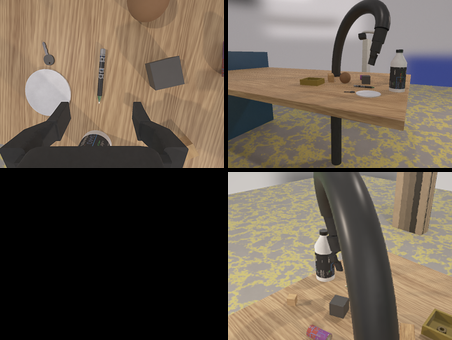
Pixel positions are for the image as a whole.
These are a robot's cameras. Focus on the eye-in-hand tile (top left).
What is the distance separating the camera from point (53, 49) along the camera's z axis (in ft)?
0.804

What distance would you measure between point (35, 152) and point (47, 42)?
0.237 meters

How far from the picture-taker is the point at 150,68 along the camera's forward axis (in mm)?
189

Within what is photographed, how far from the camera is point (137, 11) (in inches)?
6.88

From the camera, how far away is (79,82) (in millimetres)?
251

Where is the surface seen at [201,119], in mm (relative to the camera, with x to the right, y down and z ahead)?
(177, 71, 237)

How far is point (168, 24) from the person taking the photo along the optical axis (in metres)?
0.217

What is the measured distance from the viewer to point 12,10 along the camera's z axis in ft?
0.791

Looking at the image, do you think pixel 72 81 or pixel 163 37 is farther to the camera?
pixel 72 81

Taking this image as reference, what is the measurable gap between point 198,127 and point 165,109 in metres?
0.073

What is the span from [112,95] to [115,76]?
41 millimetres

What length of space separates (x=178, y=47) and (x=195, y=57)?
35mm

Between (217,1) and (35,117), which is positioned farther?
(35,117)

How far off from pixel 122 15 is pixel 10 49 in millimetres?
246

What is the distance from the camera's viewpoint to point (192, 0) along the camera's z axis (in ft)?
0.679

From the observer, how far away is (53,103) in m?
0.260

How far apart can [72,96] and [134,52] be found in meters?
0.158

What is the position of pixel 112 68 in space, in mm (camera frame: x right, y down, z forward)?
(1, -31, 239)

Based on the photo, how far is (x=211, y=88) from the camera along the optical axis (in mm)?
226

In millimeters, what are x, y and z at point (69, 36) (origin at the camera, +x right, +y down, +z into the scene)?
(-85, -96, 238)
